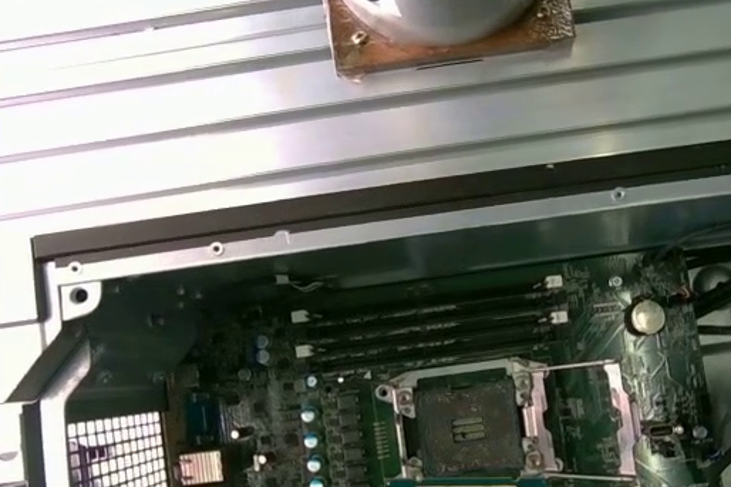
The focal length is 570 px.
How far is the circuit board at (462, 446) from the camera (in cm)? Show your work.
Physical size ≈ 28.1 cm
Endpoints: (223, 463), (707, 430)
Apparent size = √((707 - 223)² + (463 - 430)²) = 485 px
Depth = focal length · physical size / apparent size = 570 · 28.1 / 485 = 33.0 cm
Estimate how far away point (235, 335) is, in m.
0.339
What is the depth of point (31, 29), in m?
0.370
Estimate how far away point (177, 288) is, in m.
0.266
